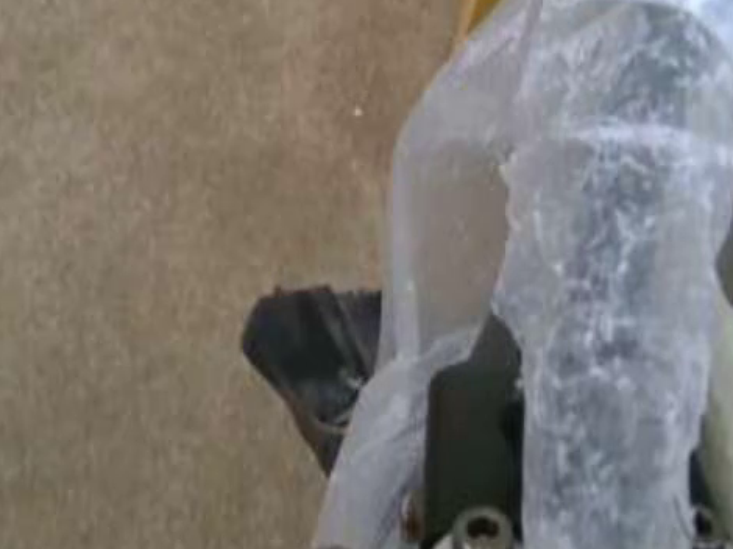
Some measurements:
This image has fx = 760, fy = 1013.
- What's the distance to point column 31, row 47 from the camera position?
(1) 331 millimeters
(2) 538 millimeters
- 2
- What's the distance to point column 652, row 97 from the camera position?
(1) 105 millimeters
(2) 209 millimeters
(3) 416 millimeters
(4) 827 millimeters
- 1
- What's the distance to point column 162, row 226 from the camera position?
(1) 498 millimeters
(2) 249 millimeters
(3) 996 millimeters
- 1
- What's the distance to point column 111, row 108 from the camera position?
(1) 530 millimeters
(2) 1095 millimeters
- 1
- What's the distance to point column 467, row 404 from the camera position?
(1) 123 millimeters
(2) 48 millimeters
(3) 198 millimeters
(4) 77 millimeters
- 1
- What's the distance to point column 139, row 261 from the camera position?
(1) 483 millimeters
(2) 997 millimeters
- 1
